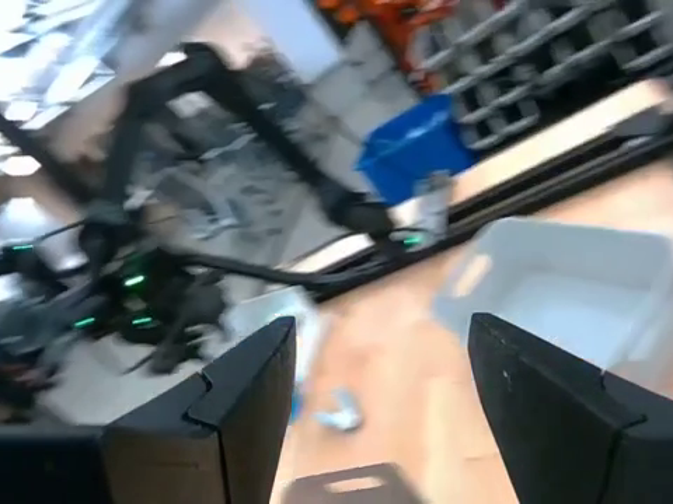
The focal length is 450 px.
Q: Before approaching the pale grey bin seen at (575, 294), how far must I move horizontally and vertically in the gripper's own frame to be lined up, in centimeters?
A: The gripper should go 22.5 cm to the right and 14.0 cm down.
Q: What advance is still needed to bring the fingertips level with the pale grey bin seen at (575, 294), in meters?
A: About 0.311 m.
